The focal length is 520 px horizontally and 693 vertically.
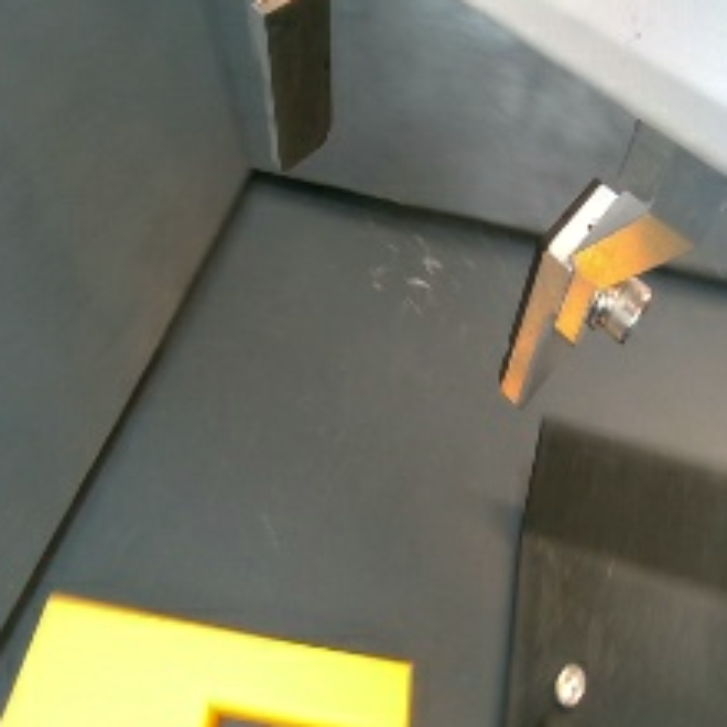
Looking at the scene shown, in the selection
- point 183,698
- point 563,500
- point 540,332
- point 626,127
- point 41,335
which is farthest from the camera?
point 626,127

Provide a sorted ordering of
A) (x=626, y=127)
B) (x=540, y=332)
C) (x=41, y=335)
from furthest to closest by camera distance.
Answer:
1. (x=626, y=127)
2. (x=41, y=335)
3. (x=540, y=332)

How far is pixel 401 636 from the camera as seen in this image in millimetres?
223

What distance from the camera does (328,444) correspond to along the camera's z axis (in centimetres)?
26.7

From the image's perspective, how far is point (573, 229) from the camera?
0.116 meters

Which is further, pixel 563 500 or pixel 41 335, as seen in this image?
pixel 41 335

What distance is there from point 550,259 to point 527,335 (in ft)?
0.063

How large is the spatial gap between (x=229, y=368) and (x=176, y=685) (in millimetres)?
129

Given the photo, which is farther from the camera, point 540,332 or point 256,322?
point 256,322

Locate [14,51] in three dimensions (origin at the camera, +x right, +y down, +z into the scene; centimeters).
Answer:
(-17.7, -11.9, 25.8)

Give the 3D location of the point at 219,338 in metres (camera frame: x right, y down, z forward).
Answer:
(-0.083, -0.011, 0.301)

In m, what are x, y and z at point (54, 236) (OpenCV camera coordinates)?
(-0.156, -0.048, 0.259)

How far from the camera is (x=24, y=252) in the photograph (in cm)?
24.8

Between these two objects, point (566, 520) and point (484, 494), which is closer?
point (566, 520)

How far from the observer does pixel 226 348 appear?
11.69 inches

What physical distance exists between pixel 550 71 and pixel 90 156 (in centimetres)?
26.7

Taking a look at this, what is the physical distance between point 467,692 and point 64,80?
0.302 m

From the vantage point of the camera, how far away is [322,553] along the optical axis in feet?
0.789

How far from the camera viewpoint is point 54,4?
10.86 inches

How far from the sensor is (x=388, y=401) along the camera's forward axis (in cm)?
27.7

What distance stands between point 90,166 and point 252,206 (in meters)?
0.104

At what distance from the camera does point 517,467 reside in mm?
256

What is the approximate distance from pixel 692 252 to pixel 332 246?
0.709 feet
